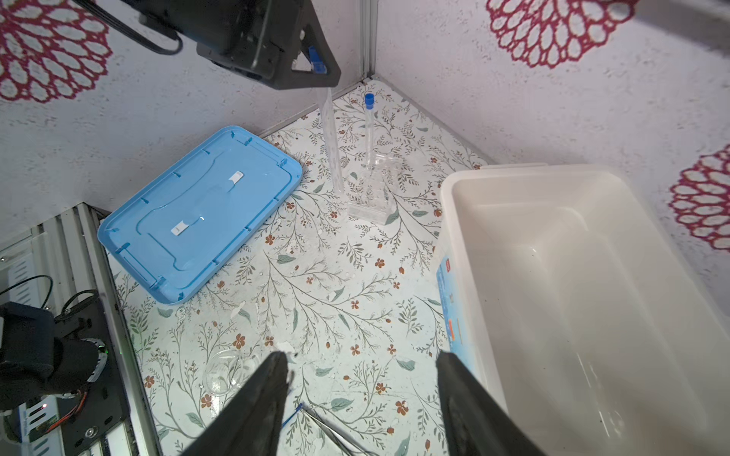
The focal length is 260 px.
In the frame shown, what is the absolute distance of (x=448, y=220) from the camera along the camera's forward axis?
0.952 feet

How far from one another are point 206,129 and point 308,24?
50.6cm

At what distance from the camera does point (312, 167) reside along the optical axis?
1.823 feet

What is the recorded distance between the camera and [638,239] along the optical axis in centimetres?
29.6

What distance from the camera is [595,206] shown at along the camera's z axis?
345 mm

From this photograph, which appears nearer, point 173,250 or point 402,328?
point 402,328

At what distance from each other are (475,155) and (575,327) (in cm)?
34.6

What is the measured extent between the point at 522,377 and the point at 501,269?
0.151 meters

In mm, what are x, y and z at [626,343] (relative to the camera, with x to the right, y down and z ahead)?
(320, 139, 308)

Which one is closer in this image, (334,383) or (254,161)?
(334,383)

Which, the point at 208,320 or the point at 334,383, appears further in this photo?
the point at 208,320

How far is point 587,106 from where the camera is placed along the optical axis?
0.400 m

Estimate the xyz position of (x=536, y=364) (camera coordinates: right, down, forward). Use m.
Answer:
(0.252, 0.194, 0.369)

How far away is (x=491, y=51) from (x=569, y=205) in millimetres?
296

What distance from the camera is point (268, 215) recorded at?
487mm

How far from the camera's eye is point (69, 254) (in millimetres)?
463

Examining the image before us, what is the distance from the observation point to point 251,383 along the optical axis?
75mm
